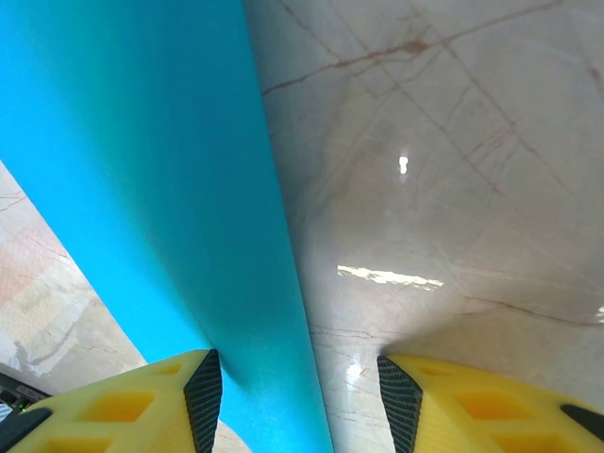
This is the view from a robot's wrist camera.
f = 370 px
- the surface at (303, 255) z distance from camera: 0.08 metres
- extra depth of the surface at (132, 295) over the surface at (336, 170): 0.06 metres
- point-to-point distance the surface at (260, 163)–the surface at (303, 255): 0.02 metres
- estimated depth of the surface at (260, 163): 0.06 metres
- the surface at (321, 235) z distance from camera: 0.07 metres
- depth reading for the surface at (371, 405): 0.11 metres
